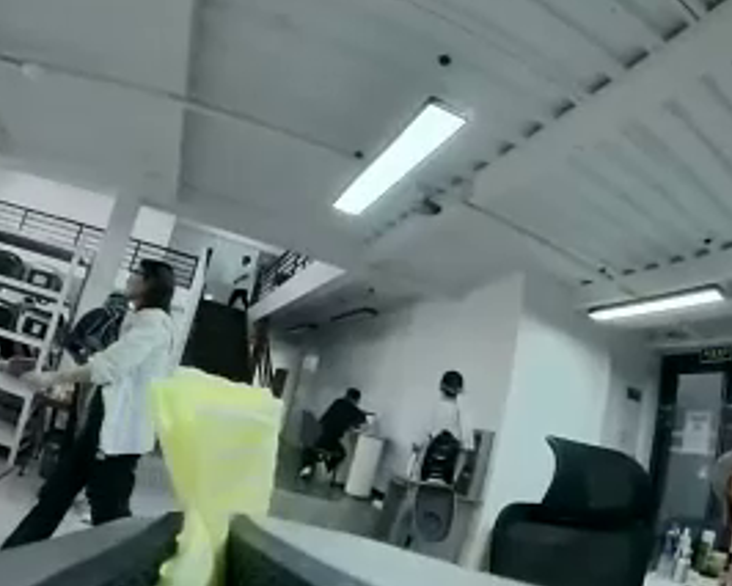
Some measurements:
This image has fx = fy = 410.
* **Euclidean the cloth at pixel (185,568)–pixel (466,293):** 4.42 m
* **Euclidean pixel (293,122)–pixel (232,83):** 0.47 m
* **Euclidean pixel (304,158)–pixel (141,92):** 1.22 m
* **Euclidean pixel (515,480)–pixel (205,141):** 3.72 m
